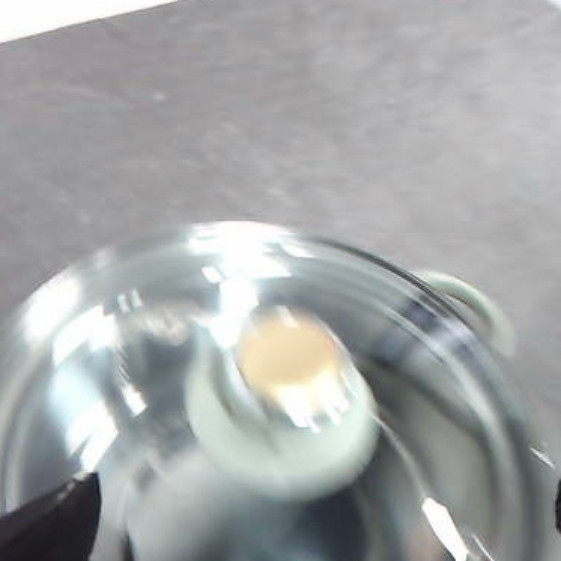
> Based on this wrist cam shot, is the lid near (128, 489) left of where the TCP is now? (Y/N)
Y
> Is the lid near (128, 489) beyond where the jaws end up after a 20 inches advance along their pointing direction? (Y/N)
N
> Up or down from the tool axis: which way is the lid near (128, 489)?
down
